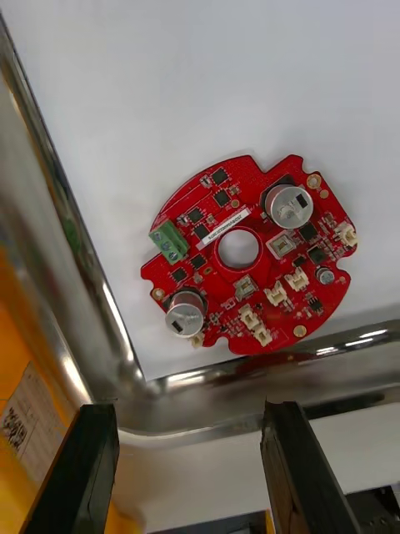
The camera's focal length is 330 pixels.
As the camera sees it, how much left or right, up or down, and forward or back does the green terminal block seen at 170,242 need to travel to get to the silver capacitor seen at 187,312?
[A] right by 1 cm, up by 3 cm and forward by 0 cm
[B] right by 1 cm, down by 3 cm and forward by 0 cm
[B] right by 1 cm, down by 3 cm and forward by 0 cm

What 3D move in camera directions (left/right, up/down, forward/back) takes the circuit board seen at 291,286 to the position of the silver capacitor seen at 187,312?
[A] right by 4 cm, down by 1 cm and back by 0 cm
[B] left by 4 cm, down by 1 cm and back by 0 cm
[B] left by 4 cm, down by 1 cm and back by 0 cm

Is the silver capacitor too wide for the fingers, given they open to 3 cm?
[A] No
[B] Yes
[A] No

